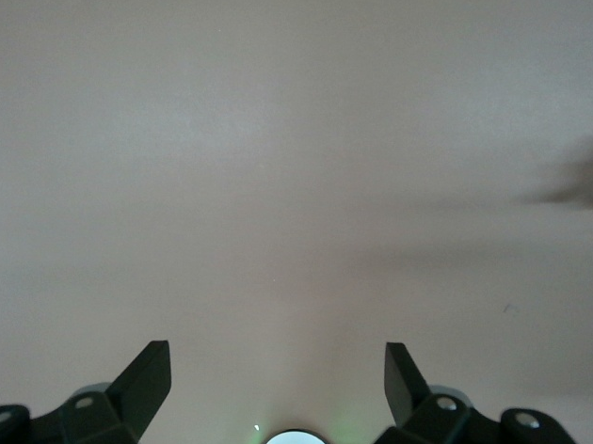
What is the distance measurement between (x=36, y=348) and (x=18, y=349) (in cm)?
3.6

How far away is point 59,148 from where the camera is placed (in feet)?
2.073

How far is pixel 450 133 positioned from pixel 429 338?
14.13 inches

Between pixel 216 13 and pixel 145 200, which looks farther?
pixel 145 200

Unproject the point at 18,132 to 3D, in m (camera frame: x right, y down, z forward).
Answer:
(-0.481, -0.155, 0.632)

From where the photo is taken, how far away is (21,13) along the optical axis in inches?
23.52

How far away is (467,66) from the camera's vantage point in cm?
56.8

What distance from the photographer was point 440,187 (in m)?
0.603

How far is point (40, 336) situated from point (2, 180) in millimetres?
300

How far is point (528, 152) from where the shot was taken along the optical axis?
58.4cm

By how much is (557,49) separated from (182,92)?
0.594m

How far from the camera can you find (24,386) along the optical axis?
0.719 meters

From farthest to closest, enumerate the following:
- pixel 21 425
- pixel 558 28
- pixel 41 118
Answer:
pixel 41 118 → pixel 558 28 → pixel 21 425

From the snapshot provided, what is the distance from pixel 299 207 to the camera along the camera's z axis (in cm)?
62.4

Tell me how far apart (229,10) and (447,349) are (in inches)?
26.93

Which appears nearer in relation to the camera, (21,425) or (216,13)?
(21,425)

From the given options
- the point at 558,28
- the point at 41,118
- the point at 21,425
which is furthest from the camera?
the point at 41,118

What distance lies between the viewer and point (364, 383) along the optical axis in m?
0.672

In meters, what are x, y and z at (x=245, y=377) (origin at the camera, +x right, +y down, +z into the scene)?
(-0.097, 0.295, 0.686)

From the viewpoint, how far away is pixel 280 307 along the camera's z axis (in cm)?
65.7

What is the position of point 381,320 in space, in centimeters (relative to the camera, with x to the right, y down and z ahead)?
(15.2, 17.6, 64.9)

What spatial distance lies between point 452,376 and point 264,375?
34.8 centimetres

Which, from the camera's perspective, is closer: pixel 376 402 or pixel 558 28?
pixel 558 28
